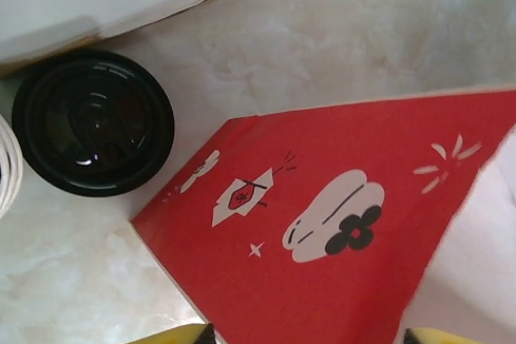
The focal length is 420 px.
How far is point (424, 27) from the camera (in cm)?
40.8
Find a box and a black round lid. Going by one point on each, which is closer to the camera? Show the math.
Box: at (16, 53), depth ≈ 22.3 cm
Black round lid: at (94, 122), depth ≈ 26.3 cm
Depths: 22.3 < 26.3
Answer: box
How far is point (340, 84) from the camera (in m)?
0.372
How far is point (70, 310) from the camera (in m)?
0.292
